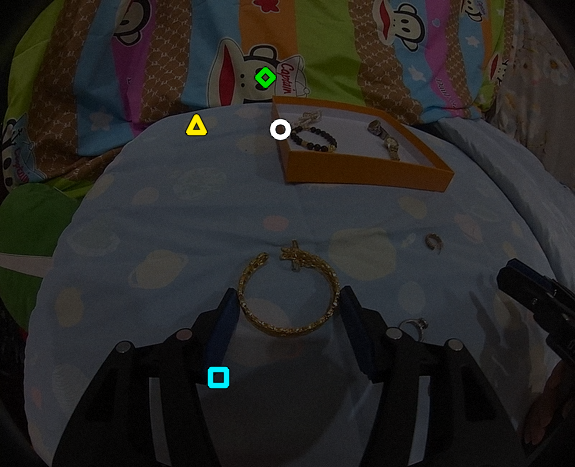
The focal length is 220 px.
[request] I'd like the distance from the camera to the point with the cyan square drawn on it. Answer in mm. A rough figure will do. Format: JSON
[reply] {"answer_mm": 94}
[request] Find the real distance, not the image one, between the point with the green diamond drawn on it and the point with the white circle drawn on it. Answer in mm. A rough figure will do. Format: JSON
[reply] {"answer_mm": 251}
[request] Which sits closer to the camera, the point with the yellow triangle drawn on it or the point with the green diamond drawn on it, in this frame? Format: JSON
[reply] {"answer": "point with the yellow triangle drawn on it"}
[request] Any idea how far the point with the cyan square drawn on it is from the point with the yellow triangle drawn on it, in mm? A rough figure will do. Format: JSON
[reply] {"answer_mm": 320}
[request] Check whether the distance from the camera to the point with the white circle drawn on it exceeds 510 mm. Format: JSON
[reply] {"answer": false}
